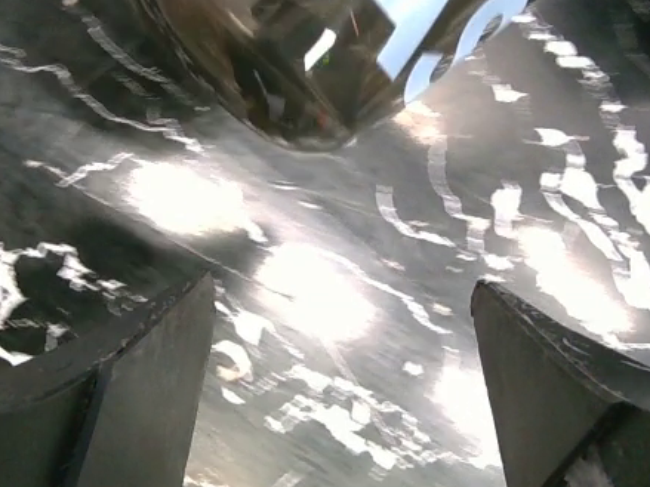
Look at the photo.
Q1. Camera distance of point x=6, y=330? Reply in plain English.
A1. 17 cm from the camera.

Q2. Point x=6, y=330 and point x=600, y=484: distance? Reply in plain English.
A2. Somewhere around 16 cm.

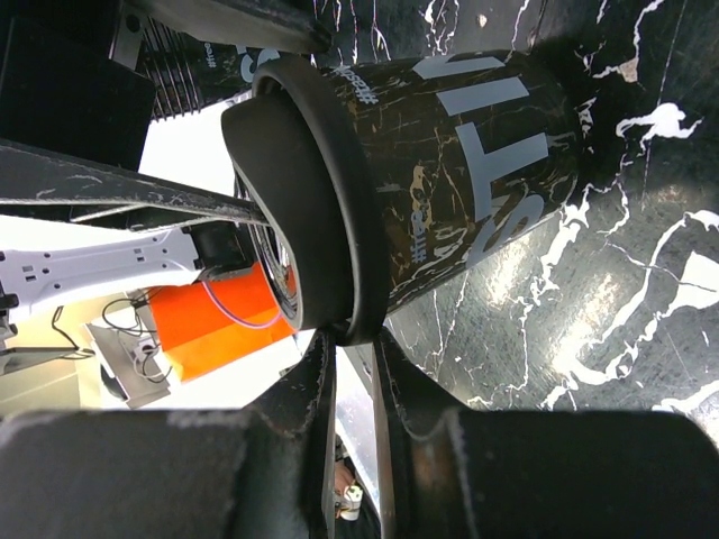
Q3. Camera distance of point x=487, y=327? Reply in plain English.
A3. 25 cm from the camera.

Q4. Point x=252, y=339 and point x=211, y=289: distance? Reply in plain English.
A4. Somewhere around 16 cm.

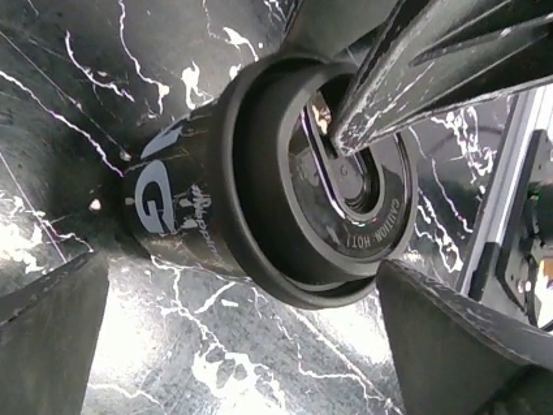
Q5. Camera distance of point x=64, y=159? Reply in plain English.
A5. 21 cm from the camera.

Q6. Point x=268, y=305 and point x=64, y=159: distance? Reply in plain English.
A6. Somewhere around 14 cm.

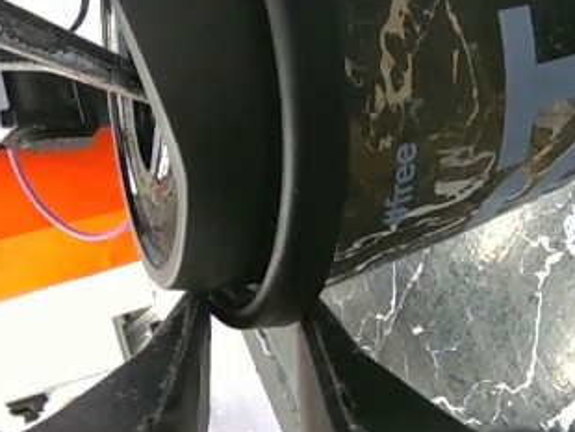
Q7. Camera distance of point x=451, y=138? Reply in plain English.
A7. 12 cm from the camera.

Q8. Point x=479, y=419 and point x=464, y=50: distance? Reply in plain English.
A8. Somewhere around 19 cm.

